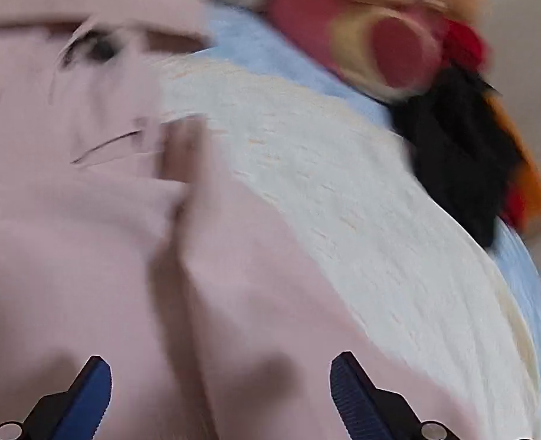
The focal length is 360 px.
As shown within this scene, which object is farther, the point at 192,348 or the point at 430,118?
the point at 430,118

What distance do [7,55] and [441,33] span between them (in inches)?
25.37

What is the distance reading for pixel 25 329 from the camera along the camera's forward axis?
0.11m

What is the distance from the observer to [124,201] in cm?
15.1

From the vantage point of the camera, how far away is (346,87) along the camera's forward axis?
511 mm

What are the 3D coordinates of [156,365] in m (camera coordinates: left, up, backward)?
(0.045, -0.057, -0.131)

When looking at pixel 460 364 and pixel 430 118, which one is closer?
pixel 460 364

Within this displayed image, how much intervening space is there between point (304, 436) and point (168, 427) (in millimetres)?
62

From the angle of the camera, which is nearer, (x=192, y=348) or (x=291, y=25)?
(x=192, y=348)

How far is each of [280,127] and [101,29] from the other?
0.545ft

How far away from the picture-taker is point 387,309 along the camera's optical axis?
0.26 meters

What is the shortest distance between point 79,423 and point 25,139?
0.435 feet

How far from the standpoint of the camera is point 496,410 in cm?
30.3

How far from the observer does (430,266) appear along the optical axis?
13.38 inches

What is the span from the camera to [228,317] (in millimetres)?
152

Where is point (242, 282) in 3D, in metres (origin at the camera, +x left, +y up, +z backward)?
(0.013, -0.029, -0.167)

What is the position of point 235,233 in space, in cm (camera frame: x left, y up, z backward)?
(1.7, -0.7, -17.9)

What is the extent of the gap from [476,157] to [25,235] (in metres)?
0.59

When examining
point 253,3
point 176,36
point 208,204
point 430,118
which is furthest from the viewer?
point 430,118

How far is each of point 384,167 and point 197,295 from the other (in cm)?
31.4

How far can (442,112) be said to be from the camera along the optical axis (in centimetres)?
55.7

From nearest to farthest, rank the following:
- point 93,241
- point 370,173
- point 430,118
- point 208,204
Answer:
point 93,241, point 208,204, point 370,173, point 430,118

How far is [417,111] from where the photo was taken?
530mm
